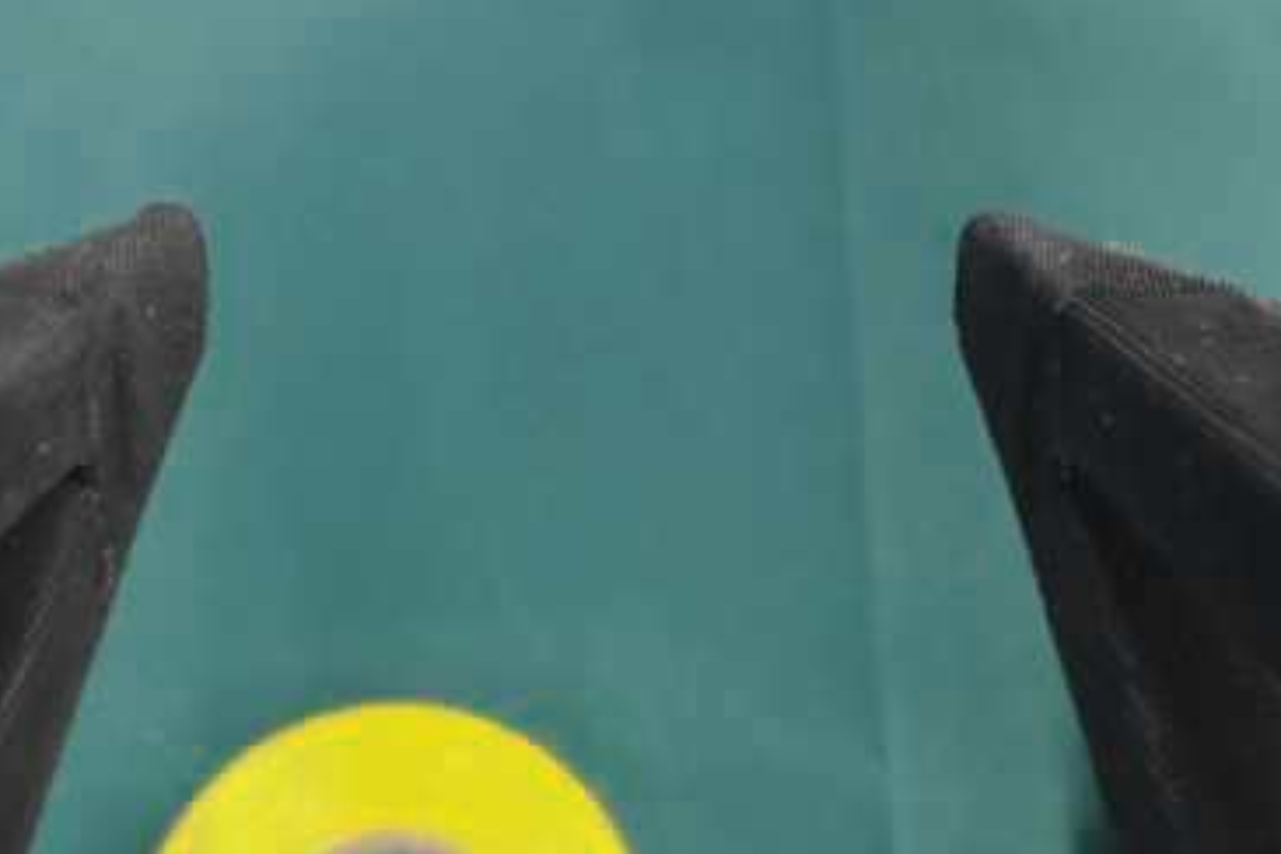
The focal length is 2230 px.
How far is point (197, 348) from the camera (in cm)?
16.7
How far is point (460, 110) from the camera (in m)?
0.410
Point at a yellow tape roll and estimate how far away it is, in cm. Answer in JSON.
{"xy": [393, 817], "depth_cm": 33.2}
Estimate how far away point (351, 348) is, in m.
0.387
